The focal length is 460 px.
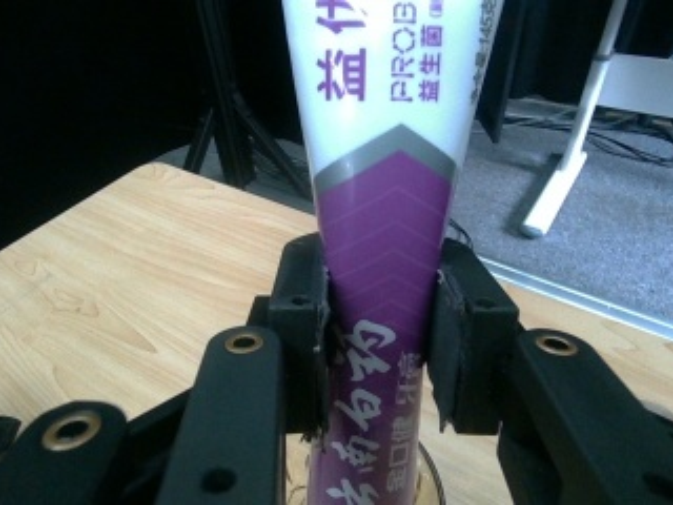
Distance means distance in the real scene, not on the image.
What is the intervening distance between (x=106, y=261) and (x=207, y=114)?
3.604 feet

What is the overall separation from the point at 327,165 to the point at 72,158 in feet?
3.84

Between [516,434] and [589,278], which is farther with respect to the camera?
[589,278]

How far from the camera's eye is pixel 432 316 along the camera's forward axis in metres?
0.09

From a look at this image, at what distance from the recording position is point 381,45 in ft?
0.22

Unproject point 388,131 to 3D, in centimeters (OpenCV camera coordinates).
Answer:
(0.8, -1.9, 7.2)

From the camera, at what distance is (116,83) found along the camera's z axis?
1101 mm

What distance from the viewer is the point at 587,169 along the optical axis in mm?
1531

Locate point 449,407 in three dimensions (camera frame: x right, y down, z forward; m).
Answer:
(0.020, 0.028, 0.083)

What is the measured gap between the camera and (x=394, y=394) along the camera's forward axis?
90 mm

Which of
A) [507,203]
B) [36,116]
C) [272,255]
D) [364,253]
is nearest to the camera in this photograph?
[364,253]

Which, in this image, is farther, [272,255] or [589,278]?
[589,278]

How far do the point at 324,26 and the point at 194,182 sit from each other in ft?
1.55

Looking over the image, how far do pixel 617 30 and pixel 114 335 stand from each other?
4.665 ft

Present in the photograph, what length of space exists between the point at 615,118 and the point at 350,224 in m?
1.98

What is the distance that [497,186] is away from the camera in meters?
1.50

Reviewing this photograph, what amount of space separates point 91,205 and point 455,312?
504mm

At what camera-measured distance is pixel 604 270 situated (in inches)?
46.97

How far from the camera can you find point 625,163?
1.55m

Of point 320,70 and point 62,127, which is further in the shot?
point 62,127

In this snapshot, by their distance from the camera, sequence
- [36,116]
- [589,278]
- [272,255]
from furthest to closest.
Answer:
[589,278], [36,116], [272,255]

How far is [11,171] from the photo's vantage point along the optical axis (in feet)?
3.05

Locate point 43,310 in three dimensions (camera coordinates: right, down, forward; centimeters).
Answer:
(-24.7, 4.9, 37.6)
